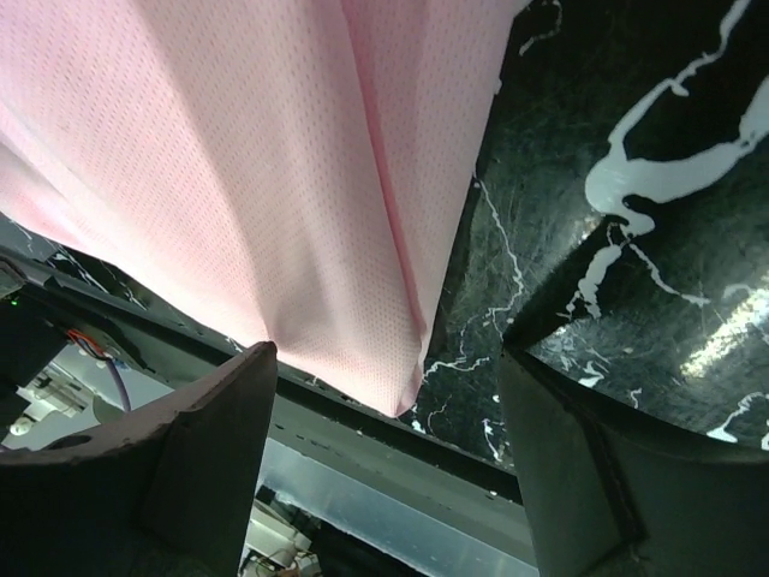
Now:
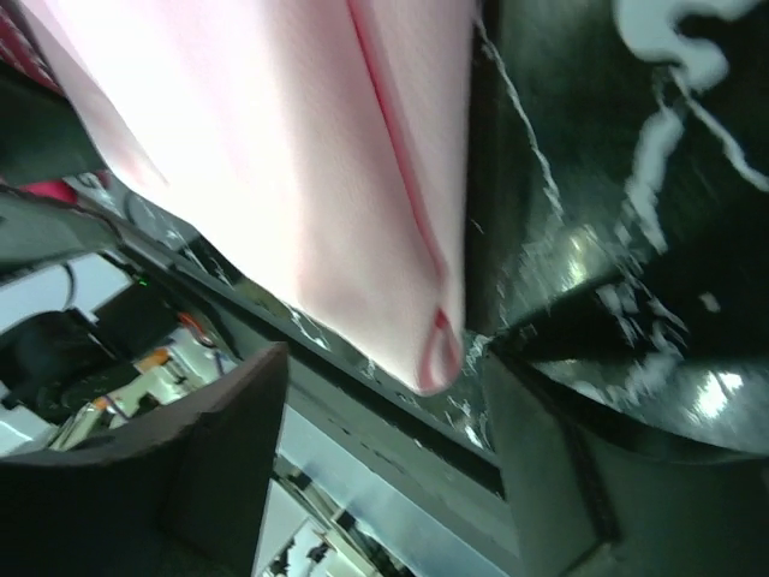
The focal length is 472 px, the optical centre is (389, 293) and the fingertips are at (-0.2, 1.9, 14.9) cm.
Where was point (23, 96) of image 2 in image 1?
out of view
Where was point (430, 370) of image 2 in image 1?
[403, 399]
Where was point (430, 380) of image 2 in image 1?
[402, 406]
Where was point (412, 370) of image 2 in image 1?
[389, 402]
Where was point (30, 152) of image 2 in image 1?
out of view
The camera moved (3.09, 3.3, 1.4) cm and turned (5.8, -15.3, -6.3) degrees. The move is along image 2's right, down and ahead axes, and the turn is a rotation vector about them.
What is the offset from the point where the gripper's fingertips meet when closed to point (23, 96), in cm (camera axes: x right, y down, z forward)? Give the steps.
In image 1: out of view, so can't triangulate
Estimated depth ≈ 21.1 cm
Right of the camera ≈ -16.6 cm
Down from the camera ≈ -8.9 cm
From the fingertips = (right, down, depth) - fingertips = (-16.6, -8.9, 21.1) - (-0.2, 1.9, 14.9) = (-16.4, -10.8, 6.2) cm
If I closed now, would that point be between the fingertips? no
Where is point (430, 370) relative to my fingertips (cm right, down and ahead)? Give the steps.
In image 1: (403, 399)
Lens distortion: small
Corrected for the turn = (403, 399) rotated by (-5.8, 15.3, 6.3) degrees = (520, 465)
Shift in y = 465 - 370 = 95 px
Pixels from centre = 465 - 293 = 172 px
Depth = (focal length * move down - pixels from centre * move ahead) / shift = (472 * 3.3 - 172 * 1.4) / 95 = (1557.6 - 240.8) / 95 = 1316.8 / 95 = 13.9 cm
Right of the camera = (x - centre x) * depth / focal length = (430 - 389) * 13.9 / 472 = 1.2 cm
Down from the camera = (y - centre y) * depth / focal length = (370 - 293) * 13.9 / 472 = 2.3 cm
From the fingertips = (right, down, depth) - fingertips = (1.2, 2.3, 13.9) - (-0.2, 1.9, 14.9) = (1.4, 0.4, -1.0) cm
If I closed now, would that point be between the fingertips? yes
